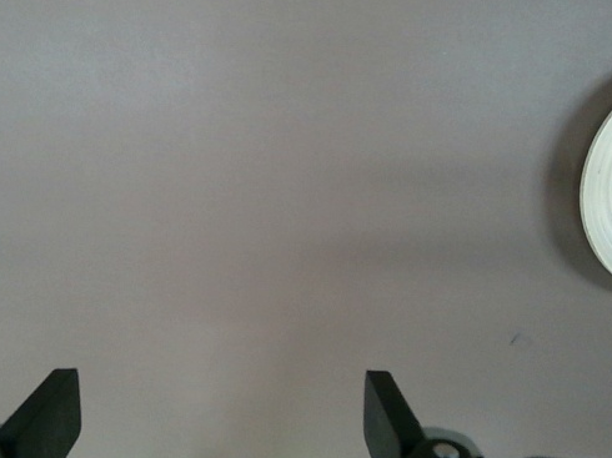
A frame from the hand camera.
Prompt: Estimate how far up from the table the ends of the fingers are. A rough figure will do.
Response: 0.45 metres.

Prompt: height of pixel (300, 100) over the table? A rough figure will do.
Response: 0.00 metres.

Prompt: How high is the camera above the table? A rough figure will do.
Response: 0.60 metres.

